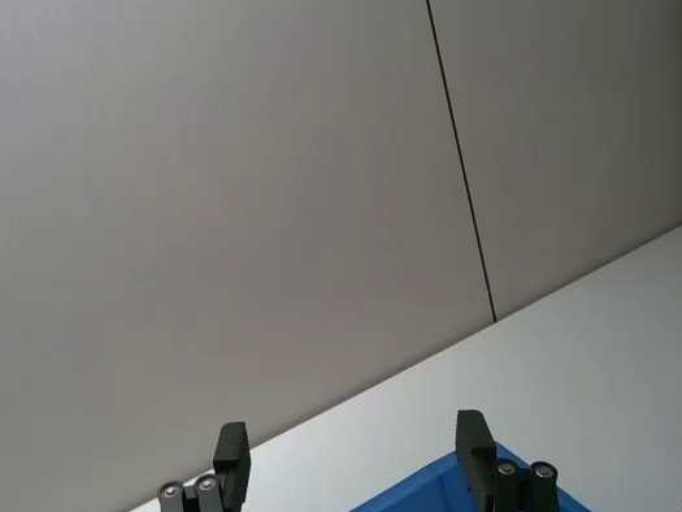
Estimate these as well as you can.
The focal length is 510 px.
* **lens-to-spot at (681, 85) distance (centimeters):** 76
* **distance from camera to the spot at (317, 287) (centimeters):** 58
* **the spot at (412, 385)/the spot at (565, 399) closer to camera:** spot at (565, 399)
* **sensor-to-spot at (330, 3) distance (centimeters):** 54
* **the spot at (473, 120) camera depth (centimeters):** 63
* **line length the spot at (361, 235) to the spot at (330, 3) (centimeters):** 25
